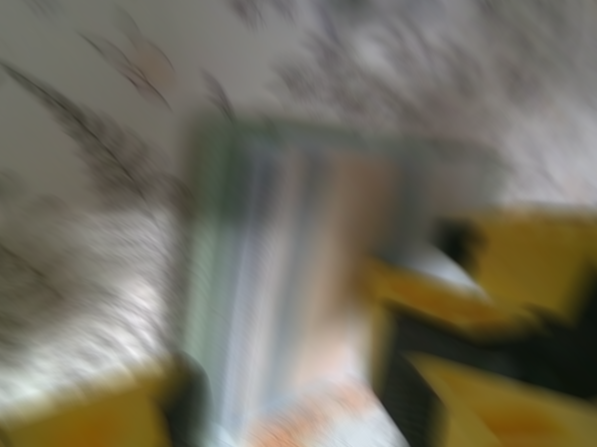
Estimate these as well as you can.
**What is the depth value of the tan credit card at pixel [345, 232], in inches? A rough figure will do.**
6

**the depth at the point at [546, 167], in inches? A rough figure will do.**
10

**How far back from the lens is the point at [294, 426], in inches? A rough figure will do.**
7

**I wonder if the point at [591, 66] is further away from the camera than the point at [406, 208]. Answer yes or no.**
Yes

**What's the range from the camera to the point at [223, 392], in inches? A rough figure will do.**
5

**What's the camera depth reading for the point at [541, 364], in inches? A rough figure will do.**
4

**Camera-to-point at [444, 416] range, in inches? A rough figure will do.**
3

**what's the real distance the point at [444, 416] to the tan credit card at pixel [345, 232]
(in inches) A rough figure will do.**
3

